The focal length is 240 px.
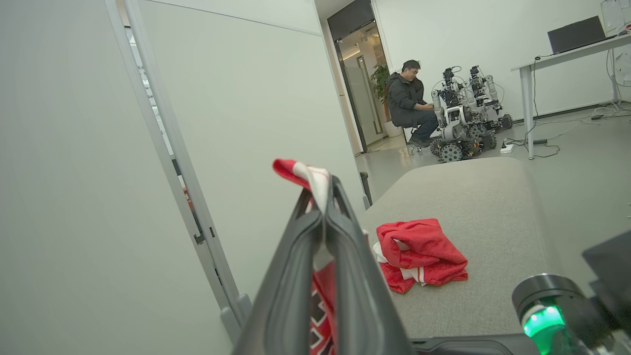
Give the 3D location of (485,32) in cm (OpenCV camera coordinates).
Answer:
(213.0, -174.0, 295.1)

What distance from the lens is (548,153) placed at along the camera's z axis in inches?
72.76

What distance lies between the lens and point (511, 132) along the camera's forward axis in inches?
107.52

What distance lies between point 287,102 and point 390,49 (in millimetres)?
3448

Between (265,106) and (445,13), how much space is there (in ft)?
11.357

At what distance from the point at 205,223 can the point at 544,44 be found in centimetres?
382.4

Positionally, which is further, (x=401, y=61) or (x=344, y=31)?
(x=344, y=31)

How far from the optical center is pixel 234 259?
32.62 inches

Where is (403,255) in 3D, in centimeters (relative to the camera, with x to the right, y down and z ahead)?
(16.3, 15.7, 44.5)

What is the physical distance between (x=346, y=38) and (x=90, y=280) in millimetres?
4857

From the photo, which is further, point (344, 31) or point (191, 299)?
point (344, 31)

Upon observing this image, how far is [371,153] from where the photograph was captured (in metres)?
4.351

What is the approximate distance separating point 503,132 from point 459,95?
90.9 cm

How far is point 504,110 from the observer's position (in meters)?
3.050

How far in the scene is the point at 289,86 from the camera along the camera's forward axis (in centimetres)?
114.5

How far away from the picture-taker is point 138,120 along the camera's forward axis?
2.171 ft

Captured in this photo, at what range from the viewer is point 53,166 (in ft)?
1.701

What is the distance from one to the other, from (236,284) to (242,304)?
0.068m

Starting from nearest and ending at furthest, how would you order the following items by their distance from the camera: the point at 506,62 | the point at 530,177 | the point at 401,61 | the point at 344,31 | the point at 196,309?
the point at 196,309, the point at 530,177, the point at 506,62, the point at 401,61, the point at 344,31

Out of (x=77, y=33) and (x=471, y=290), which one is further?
(x=77, y=33)

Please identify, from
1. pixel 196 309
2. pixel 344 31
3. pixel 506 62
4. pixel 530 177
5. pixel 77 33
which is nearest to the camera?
pixel 77 33

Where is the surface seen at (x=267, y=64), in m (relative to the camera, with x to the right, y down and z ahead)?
(-0.211, -0.465, 1.056)

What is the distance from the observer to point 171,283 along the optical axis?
0.674 metres
